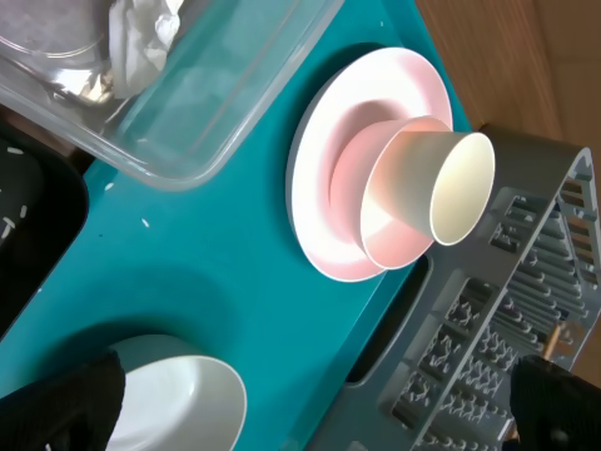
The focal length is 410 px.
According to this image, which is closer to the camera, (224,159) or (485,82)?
(224,159)

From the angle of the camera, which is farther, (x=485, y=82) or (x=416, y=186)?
(x=485, y=82)

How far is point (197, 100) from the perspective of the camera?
17.9 cm

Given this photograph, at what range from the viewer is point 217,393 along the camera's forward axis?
27.9 centimetres

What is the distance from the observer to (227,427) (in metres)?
0.277

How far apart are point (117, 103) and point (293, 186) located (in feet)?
0.385

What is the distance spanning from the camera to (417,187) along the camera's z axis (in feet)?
0.845

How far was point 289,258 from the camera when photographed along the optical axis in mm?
320

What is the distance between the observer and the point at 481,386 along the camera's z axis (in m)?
0.658

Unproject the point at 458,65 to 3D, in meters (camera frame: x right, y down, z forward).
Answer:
(0.149, -0.150, 0.374)

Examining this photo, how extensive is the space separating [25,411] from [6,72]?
0.535ft

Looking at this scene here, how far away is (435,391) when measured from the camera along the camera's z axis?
362mm

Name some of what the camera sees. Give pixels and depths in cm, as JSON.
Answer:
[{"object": "crumpled white napkin", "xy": [143, 36], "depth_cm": 17.3}]

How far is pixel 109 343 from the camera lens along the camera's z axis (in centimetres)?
24.8

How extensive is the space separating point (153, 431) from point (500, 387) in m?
0.610

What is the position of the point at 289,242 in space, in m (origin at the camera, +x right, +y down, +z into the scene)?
(-0.008, 0.013, 0.315)

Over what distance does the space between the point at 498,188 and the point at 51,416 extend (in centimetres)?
40.6

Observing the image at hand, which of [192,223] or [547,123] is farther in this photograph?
[547,123]
